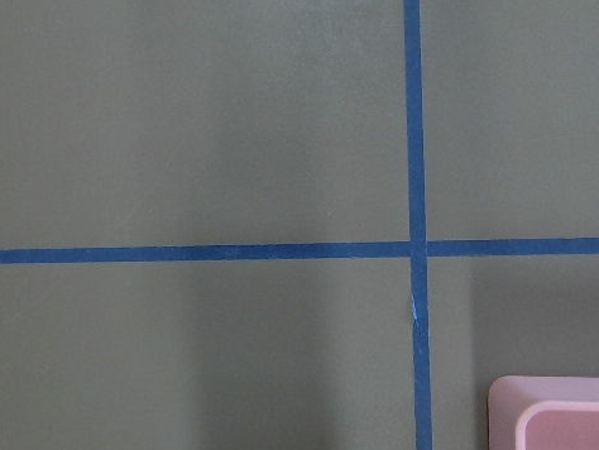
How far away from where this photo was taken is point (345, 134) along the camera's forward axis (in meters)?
0.38

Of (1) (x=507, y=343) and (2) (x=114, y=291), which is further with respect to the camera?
(2) (x=114, y=291)

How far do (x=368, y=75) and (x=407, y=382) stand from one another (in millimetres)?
199

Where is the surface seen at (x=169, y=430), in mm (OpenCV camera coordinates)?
(-86, 136, 387)

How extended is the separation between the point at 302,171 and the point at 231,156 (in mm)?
49

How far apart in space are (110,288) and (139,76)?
14.8cm

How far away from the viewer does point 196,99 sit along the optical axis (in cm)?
39.5

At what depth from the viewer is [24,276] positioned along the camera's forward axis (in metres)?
0.40

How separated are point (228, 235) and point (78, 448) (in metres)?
0.18

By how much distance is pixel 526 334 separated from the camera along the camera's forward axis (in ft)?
1.21

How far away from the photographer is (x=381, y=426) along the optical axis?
1.226 ft

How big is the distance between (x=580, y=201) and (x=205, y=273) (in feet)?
0.80

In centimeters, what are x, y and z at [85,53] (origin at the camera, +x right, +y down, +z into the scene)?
(-15.1, -12.1, 40.5)

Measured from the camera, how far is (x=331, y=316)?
1.246ft

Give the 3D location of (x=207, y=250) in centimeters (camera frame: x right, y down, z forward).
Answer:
(-6.2, 1.7, 39.0)

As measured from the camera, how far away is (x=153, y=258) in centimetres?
39.4

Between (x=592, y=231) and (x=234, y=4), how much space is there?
274 millimetres

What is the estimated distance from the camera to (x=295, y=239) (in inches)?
15.14

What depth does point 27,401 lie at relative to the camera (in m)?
0.40
